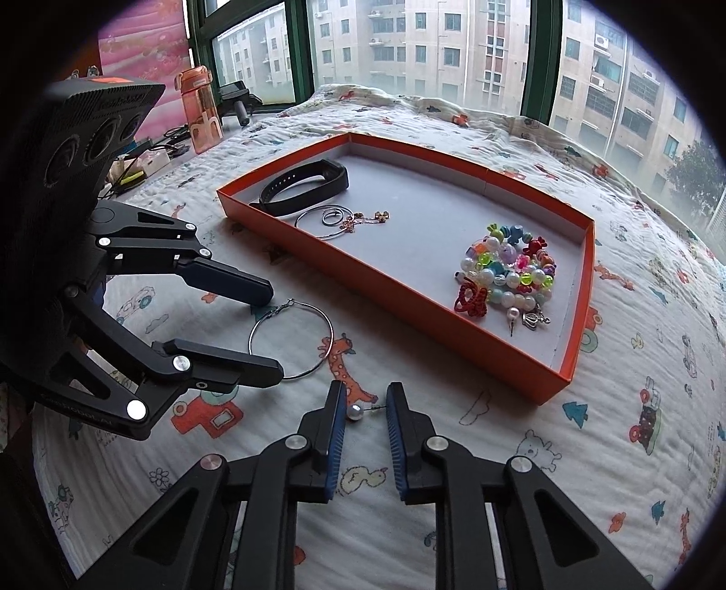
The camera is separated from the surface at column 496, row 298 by 16 cm.
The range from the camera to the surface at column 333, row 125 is 41 cm.
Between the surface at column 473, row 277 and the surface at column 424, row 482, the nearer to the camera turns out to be the surface at column 424, row 482.
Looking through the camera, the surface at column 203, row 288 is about 14 cm away.
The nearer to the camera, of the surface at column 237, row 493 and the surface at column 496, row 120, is the surface at column 237, row 493.
